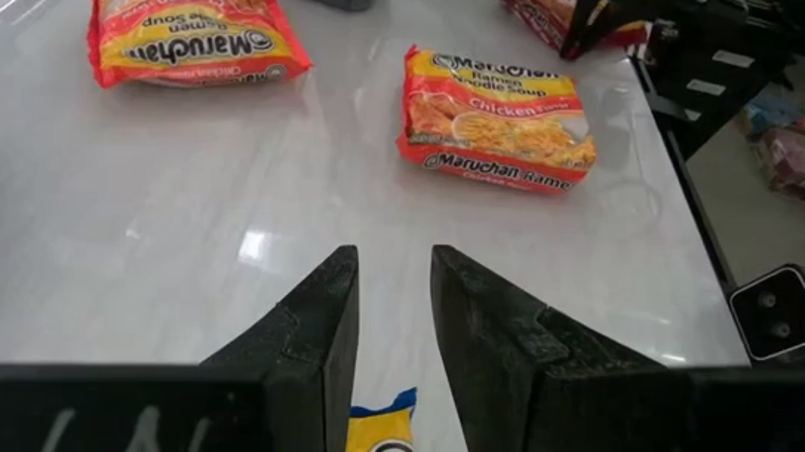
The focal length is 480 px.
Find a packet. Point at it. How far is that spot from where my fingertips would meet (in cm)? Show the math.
Where the fingertips would meet: pixel (395, 274), depth: about 11.0 cm
Packet: pixel (187, 31), depth: about 31.1 cm
Ahead = object depth - fingertip depth = 31.1 - 11.0 = 20.1 cm
Right of the fingertips: about -11.6 cm
Down from the fingertips: about -12.2 cm
Total distance = sqrt(ahead^2 + right^2 + down^2) = sqrt(20.1^2 + (-11.6)^2 + (-12.2)^2) = 26.2 cm
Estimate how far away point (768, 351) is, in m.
0.258
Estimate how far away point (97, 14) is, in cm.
32.9
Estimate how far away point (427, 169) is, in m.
0.324
